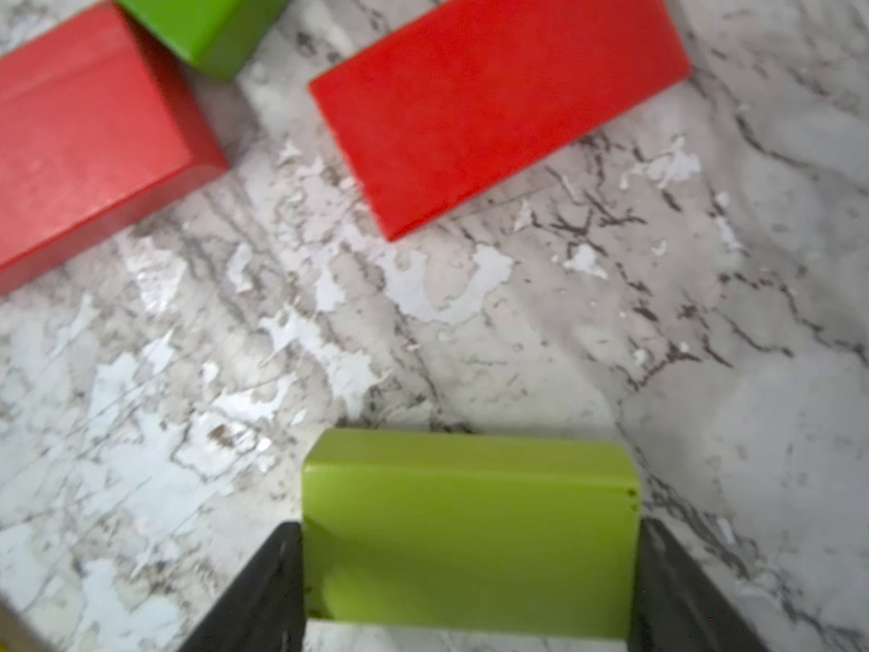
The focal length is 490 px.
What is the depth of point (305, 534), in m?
0.089
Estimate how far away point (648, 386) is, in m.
0.105
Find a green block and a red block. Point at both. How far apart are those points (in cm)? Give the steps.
Green block: at (460, 531), depth ≈ 8.8 cm
Red block: at (548, 47), depth ≈ 8.5 cm
Gap across the image ≈ 8.1 cm
Depth gap = 8.8 - 8.5 = 0.3 cm
Straight-line distance = √(gap across the image² + depth gap²) = √(8.1² + 0.3²) = 8.1 cm
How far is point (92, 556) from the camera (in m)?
0.107
